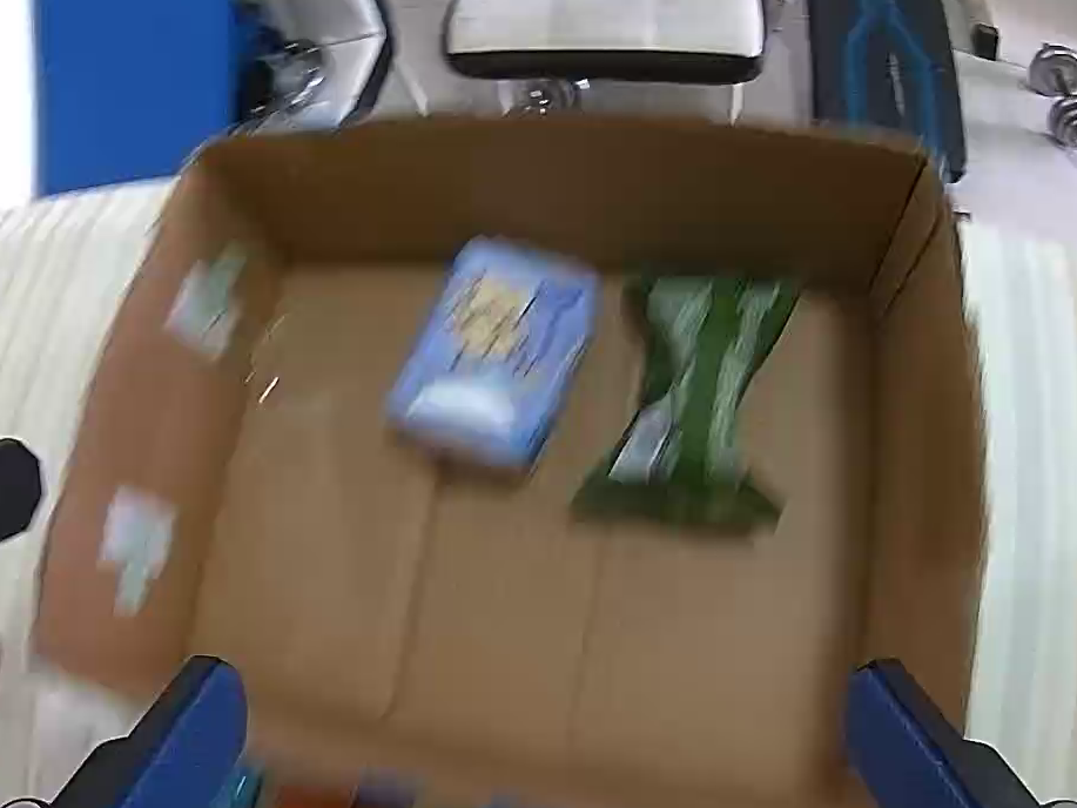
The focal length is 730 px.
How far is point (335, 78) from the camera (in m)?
0.871
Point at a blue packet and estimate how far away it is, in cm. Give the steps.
Position in the image: (496, 352)
Edges: (449, 457), (544, 255)
Span in pixels = √((544 − 449)² + (457 − 255)²) = 223 px
Real span ≈ 10.2 cm
Distance = focal length × real span / span in pixels = 730 × 10.2 / 223 = 33.4 cm
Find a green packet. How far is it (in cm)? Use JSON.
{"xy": [693, 391], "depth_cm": 27.7}
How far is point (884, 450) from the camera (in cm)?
28.7
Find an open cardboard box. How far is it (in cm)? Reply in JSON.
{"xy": [359, 175], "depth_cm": 30.9}
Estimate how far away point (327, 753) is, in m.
0.232
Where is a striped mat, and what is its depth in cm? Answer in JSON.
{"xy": [1075, 480], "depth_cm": 28.9}
